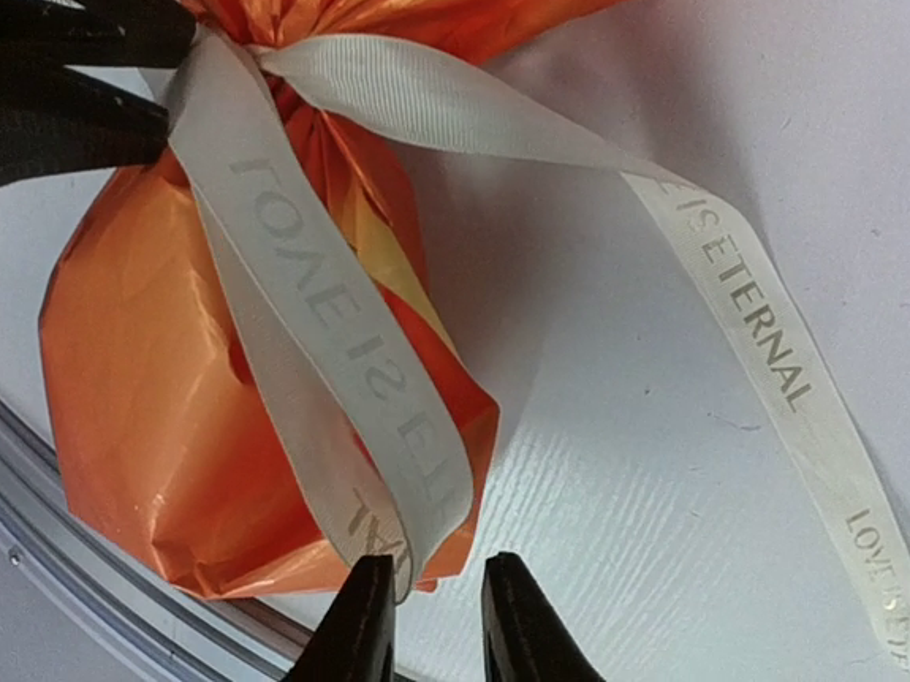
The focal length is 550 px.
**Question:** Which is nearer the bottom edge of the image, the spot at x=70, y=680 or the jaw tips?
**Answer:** The spot at x=70, y=680 is closer to the bottom edge than the jaw tips.

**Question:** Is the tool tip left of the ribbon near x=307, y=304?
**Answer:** no

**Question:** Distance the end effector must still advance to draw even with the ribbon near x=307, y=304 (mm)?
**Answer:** 23 millimetres ahead.

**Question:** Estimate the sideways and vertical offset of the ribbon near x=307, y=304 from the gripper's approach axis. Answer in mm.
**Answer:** You'd move 25 millimetres left and 46 millimetres up.

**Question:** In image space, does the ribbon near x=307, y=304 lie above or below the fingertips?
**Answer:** The ribbon near x=307, y=304 appears above the fingertips in the frame.

